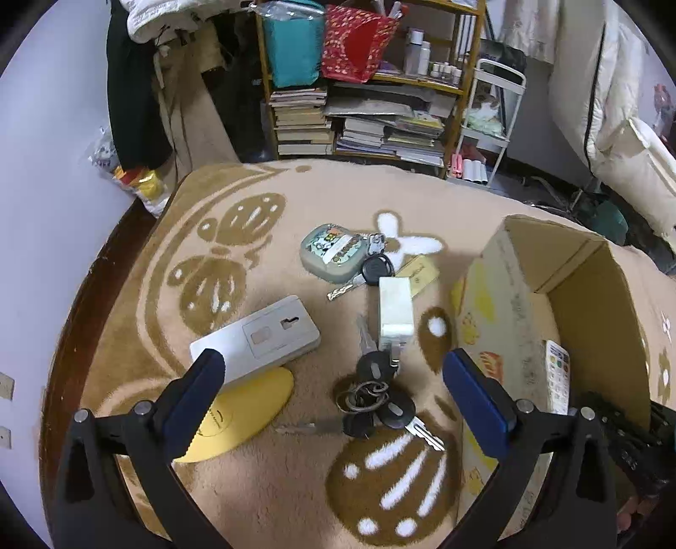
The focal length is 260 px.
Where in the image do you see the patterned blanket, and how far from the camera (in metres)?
(262, 477), 0.152 metres

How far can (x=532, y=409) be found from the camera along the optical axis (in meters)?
0.058

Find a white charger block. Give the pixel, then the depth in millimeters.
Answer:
[395,311], 185 millimeters

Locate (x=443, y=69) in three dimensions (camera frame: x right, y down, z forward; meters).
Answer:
(0.392, -0.742, 0.654)

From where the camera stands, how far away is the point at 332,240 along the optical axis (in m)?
0.246

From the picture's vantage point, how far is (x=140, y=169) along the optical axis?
2.210ft

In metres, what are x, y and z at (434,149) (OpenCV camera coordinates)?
(0.398, -0.504, 0.899)

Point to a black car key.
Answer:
(376, 270)

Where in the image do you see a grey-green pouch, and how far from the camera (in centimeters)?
[332, 254], 23.6 centimeters

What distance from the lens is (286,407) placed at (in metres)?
0.184

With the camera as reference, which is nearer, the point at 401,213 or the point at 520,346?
the point at 520,346

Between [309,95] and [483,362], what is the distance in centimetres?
89.0

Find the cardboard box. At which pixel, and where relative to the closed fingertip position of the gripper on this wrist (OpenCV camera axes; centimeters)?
[503, 330], offset (10.9, 0.0, 1.0)

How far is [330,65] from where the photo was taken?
59.5 cm

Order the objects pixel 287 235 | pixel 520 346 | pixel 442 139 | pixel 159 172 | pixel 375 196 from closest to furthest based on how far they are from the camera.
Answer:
pixel 520 346
pixel 287 235
pixel 375 196
pixel 159 172
pixel 442 139

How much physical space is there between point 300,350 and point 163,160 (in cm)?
87.3

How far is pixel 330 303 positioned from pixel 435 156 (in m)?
0.938

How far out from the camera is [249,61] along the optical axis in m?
0.675

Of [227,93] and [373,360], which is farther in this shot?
[227,93]

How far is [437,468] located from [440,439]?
0.085 feet

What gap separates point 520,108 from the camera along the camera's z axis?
2.621ft

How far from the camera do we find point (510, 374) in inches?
4.96
